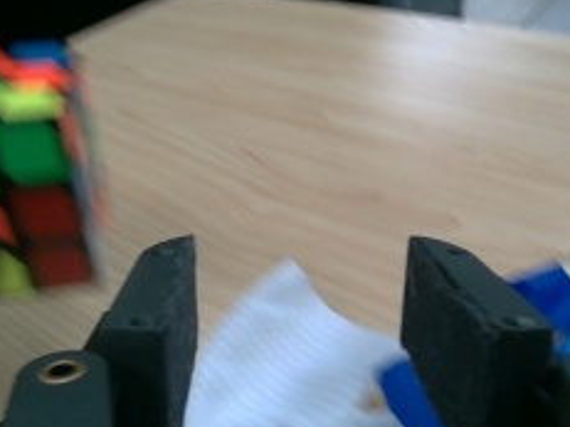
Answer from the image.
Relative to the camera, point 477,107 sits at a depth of 35.4cm.
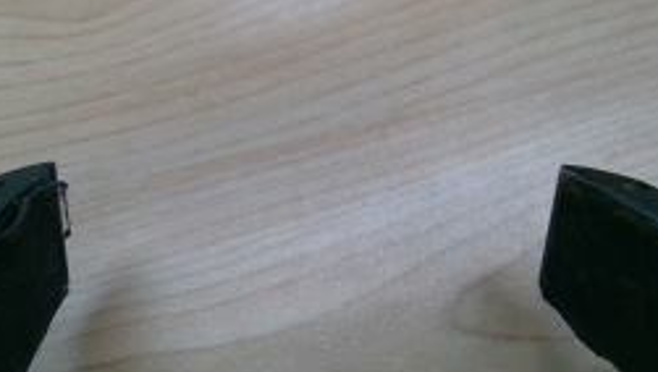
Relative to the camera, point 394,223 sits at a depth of 11.5cm.
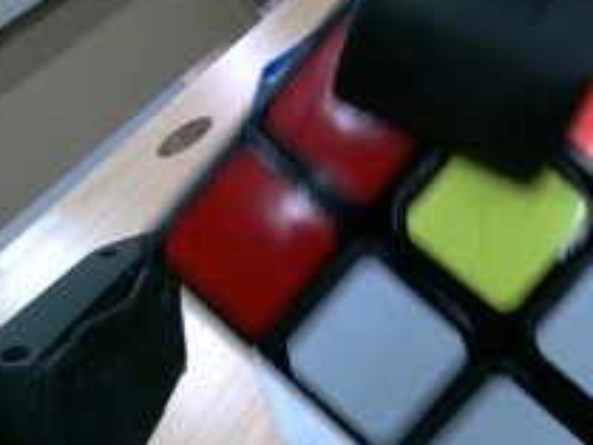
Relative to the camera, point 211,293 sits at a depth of 8.0cm.
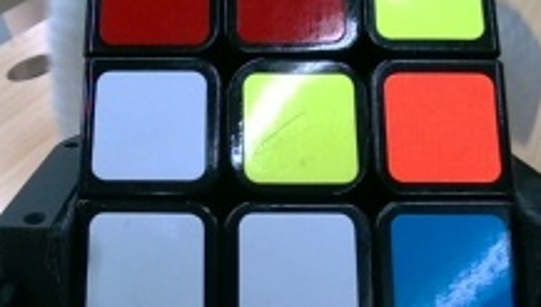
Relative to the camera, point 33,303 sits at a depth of 7.2cm.
